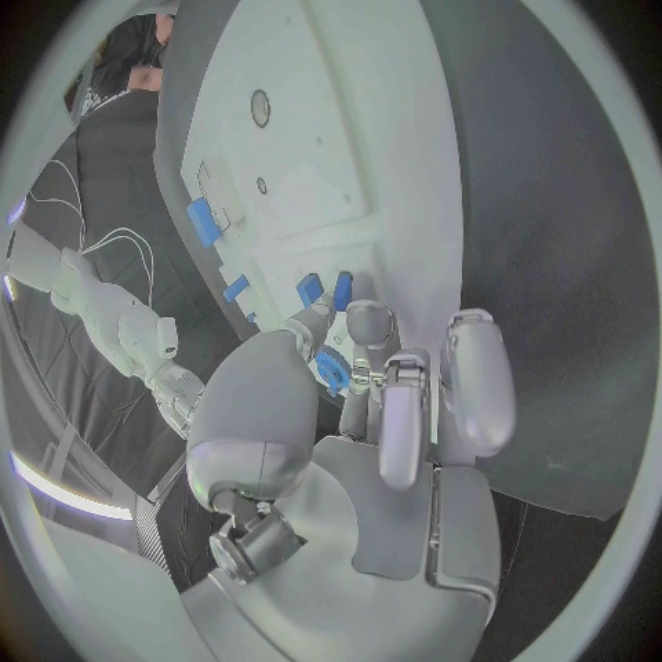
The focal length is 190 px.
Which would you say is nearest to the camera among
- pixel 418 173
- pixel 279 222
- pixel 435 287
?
pixel 418 173

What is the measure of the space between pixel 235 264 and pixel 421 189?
28.7cm

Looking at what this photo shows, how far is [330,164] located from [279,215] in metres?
0.07

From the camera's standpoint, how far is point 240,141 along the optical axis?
0.390 feet

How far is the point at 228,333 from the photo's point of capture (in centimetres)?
118.2

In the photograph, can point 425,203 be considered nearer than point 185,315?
Yes

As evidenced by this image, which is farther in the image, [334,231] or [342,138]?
[334,231]

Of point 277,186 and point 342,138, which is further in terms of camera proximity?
point 277,186

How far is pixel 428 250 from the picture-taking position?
9.5 cm

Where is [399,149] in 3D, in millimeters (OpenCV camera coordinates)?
(32, -73, 73)

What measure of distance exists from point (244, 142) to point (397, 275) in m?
0.15

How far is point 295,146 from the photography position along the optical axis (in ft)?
0.32

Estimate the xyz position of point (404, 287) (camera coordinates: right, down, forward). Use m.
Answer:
(0.046, -0.024, 0.117)

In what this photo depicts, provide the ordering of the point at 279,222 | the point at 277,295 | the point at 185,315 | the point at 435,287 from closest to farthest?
the point at 435,287, the point at 279,222, the point at 277,295, the point at 185,315

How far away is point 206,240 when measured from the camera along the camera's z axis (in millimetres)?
238

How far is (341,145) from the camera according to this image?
0.277 ft

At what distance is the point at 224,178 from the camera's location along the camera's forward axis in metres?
0.15

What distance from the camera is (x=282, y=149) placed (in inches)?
4.14

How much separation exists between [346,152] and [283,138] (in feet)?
0.17

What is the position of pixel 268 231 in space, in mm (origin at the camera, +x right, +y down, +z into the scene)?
(-67, -81, 170)

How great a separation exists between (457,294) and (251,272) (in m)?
0.25

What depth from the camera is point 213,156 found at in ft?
0.47

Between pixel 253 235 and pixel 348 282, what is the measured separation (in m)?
0.14
